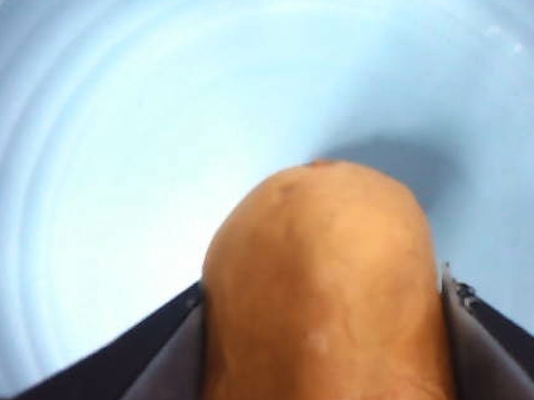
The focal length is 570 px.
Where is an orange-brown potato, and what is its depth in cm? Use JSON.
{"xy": [328, 347], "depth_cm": 9.4}
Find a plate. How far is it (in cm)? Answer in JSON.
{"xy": [213, 35], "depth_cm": 15.7}
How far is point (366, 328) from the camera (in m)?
0.10
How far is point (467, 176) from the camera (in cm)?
15.7
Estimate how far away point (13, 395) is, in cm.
16.1
